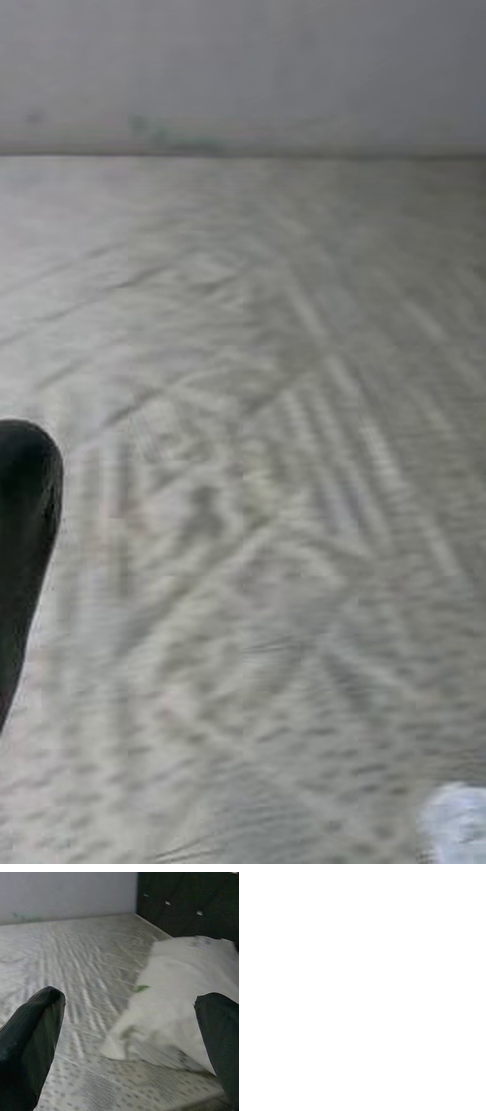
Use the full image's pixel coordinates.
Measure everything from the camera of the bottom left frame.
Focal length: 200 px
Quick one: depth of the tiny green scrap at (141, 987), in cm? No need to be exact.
56

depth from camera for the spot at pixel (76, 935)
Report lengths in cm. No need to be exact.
115

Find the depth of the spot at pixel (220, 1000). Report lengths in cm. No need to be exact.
9

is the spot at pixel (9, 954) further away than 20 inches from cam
Yes

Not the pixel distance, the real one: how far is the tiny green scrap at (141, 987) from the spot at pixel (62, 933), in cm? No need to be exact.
80

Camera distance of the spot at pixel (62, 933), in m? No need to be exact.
1.17

